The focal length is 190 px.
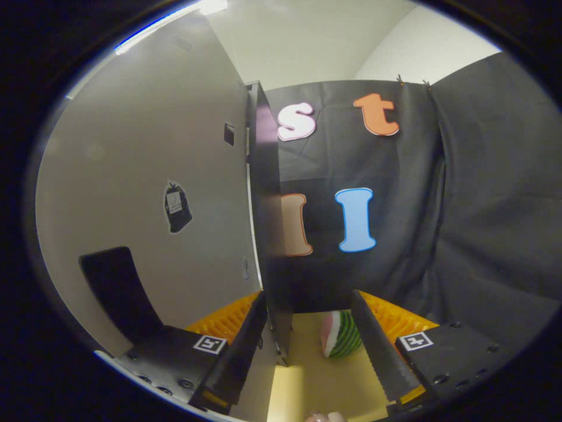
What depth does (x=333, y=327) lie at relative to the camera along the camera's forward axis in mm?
488

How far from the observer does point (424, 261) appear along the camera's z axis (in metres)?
0.618

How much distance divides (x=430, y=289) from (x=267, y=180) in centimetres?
85.8

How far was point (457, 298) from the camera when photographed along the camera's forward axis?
43.4cm

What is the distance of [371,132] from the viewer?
2.116 feet

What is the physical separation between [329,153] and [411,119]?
400 mm

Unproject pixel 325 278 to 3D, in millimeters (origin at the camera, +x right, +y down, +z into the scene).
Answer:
(183, 330, 755)

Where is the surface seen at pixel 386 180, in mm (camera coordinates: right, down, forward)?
(400, -141, 654)

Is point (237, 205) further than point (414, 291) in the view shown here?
No

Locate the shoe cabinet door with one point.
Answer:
[154,175]

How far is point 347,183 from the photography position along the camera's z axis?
2.302 ft

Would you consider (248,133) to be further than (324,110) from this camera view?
No

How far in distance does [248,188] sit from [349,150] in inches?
20.08

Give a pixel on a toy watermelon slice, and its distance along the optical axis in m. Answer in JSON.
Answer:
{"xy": [341, 334], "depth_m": 0.445}

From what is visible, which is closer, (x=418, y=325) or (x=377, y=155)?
(x=418, y=325)

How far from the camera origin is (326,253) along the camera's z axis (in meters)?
0.746

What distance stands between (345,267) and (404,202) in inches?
15.36

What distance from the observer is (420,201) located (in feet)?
1.938

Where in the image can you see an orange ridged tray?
(402, 319)

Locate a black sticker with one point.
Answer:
(178, 206)

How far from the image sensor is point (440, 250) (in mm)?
570
